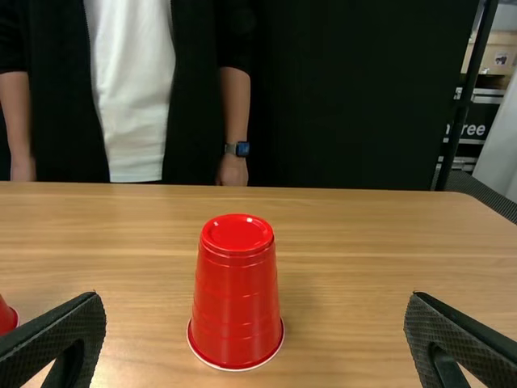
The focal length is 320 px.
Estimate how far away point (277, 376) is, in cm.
26.6
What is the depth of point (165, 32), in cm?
59.4
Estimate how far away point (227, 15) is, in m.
0.651
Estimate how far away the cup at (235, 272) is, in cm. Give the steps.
Real size ≈ 13.5 cm
Edges: (235, 214), (235, 370)
Size in the image = 370 − 214 = 156 px
Distance = focal length × real size ÷ size in the image = 320 × 13.5 ÷ 156 = 27.7 cm
